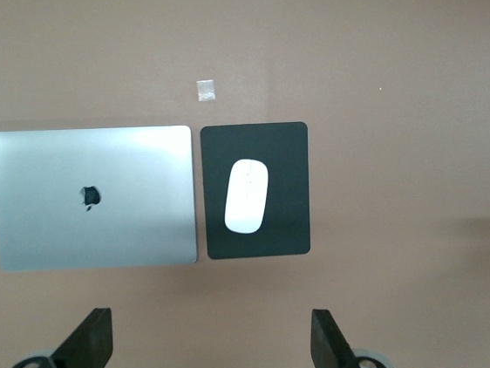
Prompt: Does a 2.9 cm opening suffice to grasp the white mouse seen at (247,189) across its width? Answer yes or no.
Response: no

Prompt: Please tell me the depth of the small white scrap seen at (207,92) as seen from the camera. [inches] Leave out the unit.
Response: 19.8

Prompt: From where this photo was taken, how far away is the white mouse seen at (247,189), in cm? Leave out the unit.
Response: 52.1

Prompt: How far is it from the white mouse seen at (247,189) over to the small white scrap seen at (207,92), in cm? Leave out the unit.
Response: 15.8

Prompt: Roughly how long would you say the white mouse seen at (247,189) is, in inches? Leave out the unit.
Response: 4.5

